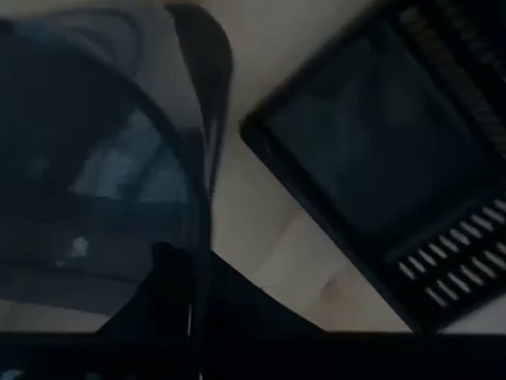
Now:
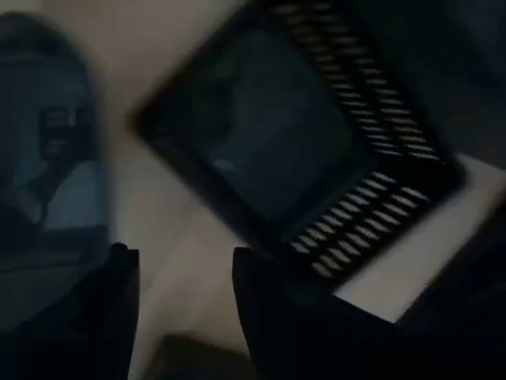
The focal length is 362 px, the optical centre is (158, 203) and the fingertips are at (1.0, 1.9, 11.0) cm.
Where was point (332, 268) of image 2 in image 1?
[449, 297]
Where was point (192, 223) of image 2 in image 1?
[288, 230]
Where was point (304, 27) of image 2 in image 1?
[428, 31]
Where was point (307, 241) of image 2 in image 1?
[416, 264]
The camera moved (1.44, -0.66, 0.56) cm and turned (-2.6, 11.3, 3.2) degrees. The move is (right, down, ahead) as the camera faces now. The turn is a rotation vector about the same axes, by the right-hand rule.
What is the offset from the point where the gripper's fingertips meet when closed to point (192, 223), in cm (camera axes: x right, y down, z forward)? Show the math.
In image 1: (288, 230)
Lens distortion: small
Without the rotation = (288, 230) rotated by (2.6, -11.3, -3.2) degrees = (212, 208)
Shift in x = 212 - 192 = 20 px
Pixels from centre = 212 - 158 = 54 px
Depth = (focal length × move right - pixels from centre × move ahead) / shift = (362 × 1.44 - 54 × 0.56) / 20 = (521.28 - 30.24) / 20 = 491.04 / 20 = 24.6 cm
Right of the camera = (x - centre x) × depth / focal length = (192 - 158) × 24.6 / 362 = 2.3 cm
Down from the camera = (y - centre y) × depth / focal length = (223 - 203) × 24.6 / 362 = 1.4 cm
Offset = (right, down, depth) - fingertips = (2.3, 1.4, 24.6) - (1.0, 1.9, 11.0) = (1.3, -0.5, 13.6) cm
Would closing now pinch that exact spot? no
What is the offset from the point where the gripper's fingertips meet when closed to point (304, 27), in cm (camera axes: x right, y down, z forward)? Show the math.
In image 1: (428, 31)
Lens distortion: small
Without the rotation = (428, 31) rotated by (2.6, -11.3, -3.2) degrees = (325, 19)
Shift in x = 325 - 304 = 21 px
Pixels from centre = 325 - 158 = 167 px
Depth = (focal length × move right - pixels from centre × move ahead) / shift = (362 × 1.44 - 167 × 0.56) / 21 = (521.28 - 93.52) / 21 = 427.76 / 21 = 20.4 cm
Right of the camera ≈ 8.3 cm
Down from the camera ≈ -10.1 cm
Offset = (right, down, depth) - fingertips = (8.3, -10.1, 20.4) - (1.0, 1.9, 11.0) = (7.3, -12.0, 9.4) cm
Would closing now pinch that exact spot? no
